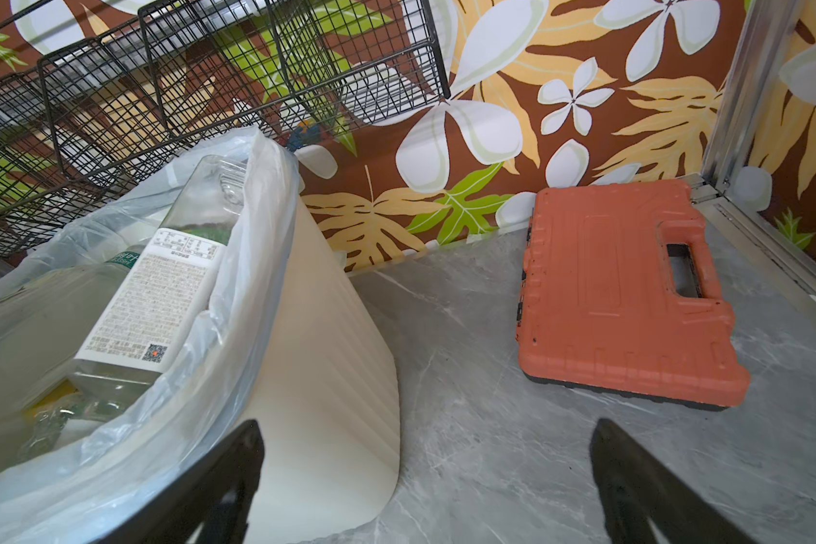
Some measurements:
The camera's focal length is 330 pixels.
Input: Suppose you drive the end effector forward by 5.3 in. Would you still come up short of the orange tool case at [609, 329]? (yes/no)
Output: Yes
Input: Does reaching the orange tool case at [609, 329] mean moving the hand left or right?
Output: Right
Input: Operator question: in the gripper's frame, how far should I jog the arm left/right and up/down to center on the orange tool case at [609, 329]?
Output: 7.4 in to the right, then 4.9 in down
